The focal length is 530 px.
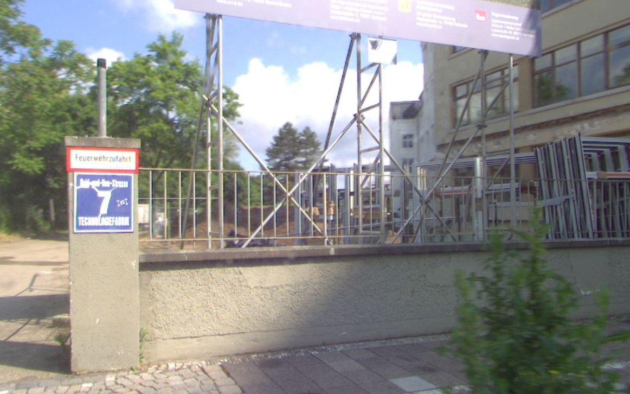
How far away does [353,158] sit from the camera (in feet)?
22.5

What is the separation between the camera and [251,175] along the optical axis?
6.47 m

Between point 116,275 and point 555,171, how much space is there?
7206 millimetres

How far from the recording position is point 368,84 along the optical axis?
259 inches

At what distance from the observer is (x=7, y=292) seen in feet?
33.2

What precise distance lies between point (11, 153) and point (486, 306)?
102 ft

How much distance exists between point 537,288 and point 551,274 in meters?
0.32

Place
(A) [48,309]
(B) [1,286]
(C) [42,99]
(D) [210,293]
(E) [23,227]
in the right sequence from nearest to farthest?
(D) [210,293]
(A) [48,309]
(B) [1,286]
(C) [42,99]
(E) [23,227]

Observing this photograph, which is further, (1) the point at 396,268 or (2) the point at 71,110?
(2) the point at 71,110

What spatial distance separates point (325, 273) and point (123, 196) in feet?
7.19

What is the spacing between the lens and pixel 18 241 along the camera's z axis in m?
29.0

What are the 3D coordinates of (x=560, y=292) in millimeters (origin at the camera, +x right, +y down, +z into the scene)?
(3068, 1162, 6943)

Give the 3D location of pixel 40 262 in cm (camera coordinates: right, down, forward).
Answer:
(-946, 216, 1760)

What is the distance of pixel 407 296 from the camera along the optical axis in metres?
6.03

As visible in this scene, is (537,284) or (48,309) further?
(48,309)

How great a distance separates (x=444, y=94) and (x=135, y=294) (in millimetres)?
29829

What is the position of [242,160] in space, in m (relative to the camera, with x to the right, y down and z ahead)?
(-0.90, -0.43, 6.45)

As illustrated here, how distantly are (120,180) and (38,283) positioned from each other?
28.7ft

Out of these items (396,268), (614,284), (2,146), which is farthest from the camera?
(2,146)

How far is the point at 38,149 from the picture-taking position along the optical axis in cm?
2841

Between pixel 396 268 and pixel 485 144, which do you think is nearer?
pixel 396 268

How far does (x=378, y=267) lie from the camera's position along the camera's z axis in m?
5.91

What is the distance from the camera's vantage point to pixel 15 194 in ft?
122
